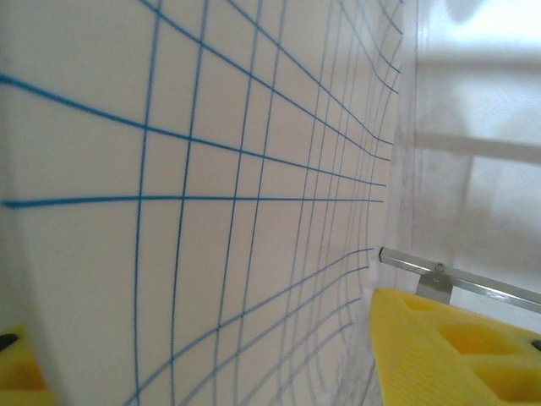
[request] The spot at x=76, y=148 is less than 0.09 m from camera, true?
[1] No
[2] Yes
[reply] [2]
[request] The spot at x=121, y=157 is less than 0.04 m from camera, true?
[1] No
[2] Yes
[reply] [1]
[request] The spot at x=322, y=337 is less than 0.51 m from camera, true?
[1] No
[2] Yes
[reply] [2]
